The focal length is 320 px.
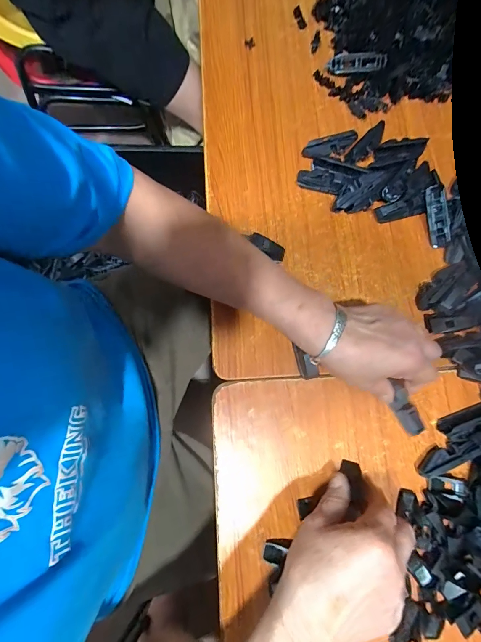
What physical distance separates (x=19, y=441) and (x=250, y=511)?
23.1 cm

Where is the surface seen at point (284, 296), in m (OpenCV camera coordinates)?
(0.038, -0.022, 0.280)

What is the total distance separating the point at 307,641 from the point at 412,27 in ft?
2.256

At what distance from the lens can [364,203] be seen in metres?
0.395

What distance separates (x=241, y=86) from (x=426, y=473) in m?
0.532

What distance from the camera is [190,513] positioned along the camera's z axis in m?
0.397

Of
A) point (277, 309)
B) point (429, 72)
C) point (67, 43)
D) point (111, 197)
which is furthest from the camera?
point (67, 43)

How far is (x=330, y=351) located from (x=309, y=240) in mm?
168

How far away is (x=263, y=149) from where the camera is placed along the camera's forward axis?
42.3cm

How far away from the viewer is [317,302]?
0.939ft

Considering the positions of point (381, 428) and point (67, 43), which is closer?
point (381, 428)

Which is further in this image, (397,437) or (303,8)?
(303,8)

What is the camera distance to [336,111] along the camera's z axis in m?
0.451

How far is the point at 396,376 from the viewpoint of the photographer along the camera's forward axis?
288 mm

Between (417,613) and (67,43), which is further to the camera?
(67,43)

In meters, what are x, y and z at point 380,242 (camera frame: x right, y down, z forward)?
(0.177, -0.099, 0.402)

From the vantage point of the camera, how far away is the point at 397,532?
26.7 centimetres

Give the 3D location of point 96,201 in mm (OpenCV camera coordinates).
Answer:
(-102, -85, 226)

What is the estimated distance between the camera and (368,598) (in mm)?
227

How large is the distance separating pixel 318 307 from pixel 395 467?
200 millimetres

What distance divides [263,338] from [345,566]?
0.684 ft

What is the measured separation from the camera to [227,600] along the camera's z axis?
0.991 feet

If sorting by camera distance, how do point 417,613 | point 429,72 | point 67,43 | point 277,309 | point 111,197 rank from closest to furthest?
point 111,197 → point 277,309 → point 417,613 → point 429,72 → point 67,43
